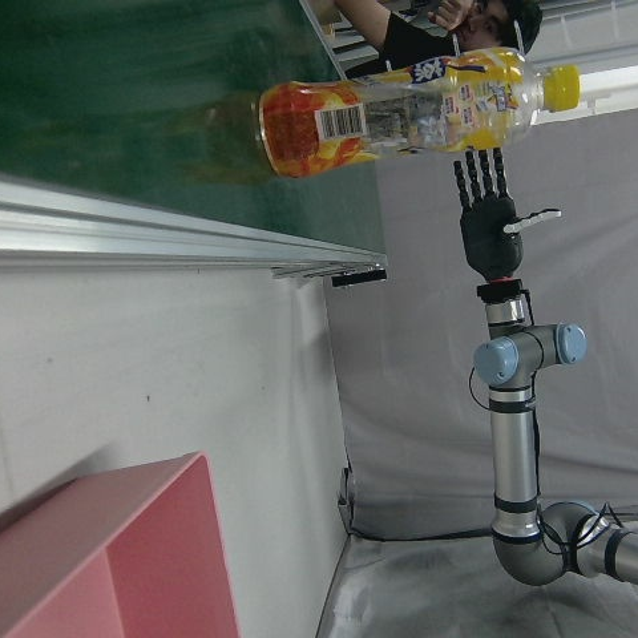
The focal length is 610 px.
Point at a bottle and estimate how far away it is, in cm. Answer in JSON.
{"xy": [479, 99], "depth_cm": 44.5}
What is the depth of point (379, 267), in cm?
126.6
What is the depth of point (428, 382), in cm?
156.9
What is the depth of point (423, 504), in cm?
158.9
